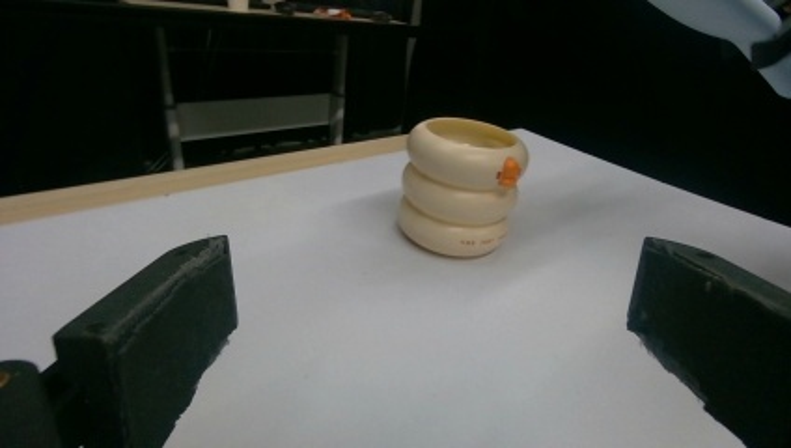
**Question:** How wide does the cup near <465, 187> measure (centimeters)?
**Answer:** 9.7 cm

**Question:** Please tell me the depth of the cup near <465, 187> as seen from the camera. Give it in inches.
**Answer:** 12.5 in

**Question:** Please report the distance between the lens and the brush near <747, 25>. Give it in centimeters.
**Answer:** 24.7 cm

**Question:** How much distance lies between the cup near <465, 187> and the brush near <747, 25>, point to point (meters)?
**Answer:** 0.199 m

